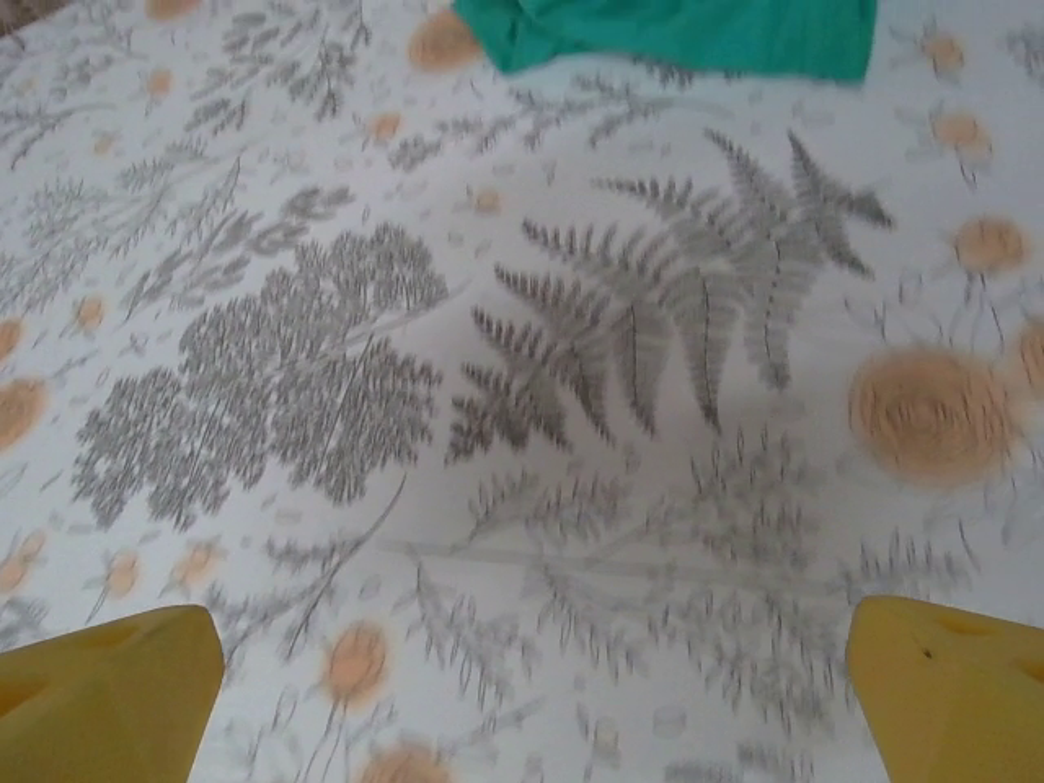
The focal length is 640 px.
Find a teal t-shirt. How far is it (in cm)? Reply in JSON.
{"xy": [818, 39], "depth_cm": 21.4}
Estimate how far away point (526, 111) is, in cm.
24.9
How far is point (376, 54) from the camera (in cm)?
28.4
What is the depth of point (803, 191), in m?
0.206
